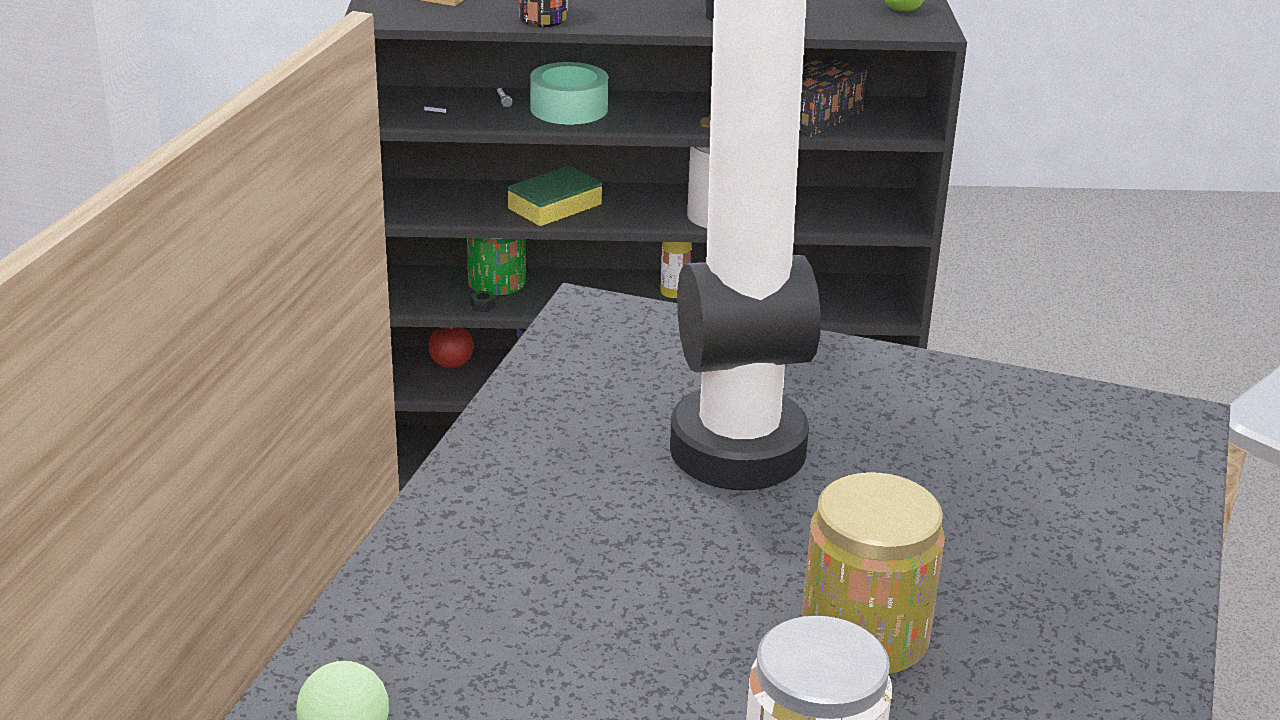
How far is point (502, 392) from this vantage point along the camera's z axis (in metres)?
1.443

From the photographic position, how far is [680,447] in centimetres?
133.9

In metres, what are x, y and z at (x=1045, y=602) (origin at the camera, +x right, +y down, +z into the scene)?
(0.288, 0.172, 1.224)

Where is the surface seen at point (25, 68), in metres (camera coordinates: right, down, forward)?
(-0.936, -0.444, 2.623)

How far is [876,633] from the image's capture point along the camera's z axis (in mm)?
1126

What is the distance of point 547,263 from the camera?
2.597 m

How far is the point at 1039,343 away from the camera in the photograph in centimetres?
304.4

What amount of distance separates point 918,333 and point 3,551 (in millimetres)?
1566

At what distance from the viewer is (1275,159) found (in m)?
3.576

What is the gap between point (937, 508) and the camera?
112.7 centimetres

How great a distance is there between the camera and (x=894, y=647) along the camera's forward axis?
1134 millimetres

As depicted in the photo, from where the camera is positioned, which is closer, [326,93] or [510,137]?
[326,93]

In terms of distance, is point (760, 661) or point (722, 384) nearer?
point (760, 661)

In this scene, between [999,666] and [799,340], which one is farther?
[799,340]

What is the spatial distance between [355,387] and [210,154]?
0.391 metres

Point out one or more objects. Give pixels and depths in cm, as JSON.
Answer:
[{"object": "jar", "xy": [877, 561], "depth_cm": 110.1}]

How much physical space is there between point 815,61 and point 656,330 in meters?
0.971

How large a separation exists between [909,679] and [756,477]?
0.754 feet
